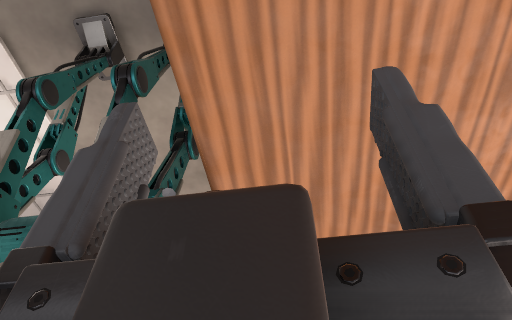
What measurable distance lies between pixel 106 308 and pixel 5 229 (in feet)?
1.958

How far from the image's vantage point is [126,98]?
714 millimetres

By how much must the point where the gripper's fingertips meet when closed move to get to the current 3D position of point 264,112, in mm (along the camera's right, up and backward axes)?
(10, 35, -264)

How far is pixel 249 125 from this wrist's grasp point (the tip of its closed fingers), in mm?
277

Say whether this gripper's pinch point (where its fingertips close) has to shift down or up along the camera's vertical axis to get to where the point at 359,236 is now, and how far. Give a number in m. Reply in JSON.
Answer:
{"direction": "down", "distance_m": 0.035}

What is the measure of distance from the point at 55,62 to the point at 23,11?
0.171 meters

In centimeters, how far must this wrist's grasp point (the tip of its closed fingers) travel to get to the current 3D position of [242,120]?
27.3

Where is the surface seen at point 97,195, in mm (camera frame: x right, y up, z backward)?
(-48, -11, -112)

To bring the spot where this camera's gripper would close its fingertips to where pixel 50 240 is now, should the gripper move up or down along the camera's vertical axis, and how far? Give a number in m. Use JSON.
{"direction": "down", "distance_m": 0.041}

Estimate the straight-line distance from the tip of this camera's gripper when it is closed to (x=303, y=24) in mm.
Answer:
233

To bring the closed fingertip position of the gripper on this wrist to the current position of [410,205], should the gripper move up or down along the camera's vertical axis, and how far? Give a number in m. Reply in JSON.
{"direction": "down", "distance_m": 0.033}

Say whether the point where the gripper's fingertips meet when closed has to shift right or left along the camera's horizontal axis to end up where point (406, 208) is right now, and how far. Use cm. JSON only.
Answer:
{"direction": "right", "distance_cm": 4.8}

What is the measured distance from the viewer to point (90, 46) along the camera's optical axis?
115.1 centimetres

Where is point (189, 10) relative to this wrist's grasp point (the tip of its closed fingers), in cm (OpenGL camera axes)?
(-6.3, 12.1, -19.1)

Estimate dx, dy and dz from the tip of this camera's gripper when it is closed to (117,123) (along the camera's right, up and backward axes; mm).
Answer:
(-53, -6, 16)

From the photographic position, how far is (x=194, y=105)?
415 millimetres

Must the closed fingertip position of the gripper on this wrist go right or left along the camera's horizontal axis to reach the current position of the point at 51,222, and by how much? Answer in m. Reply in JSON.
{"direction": "left", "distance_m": 0.057}

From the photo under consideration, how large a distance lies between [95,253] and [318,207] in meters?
0.438

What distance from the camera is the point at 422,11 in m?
0.349

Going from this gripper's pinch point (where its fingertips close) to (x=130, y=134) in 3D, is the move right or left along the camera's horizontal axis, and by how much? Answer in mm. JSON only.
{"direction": "left", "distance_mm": 48}
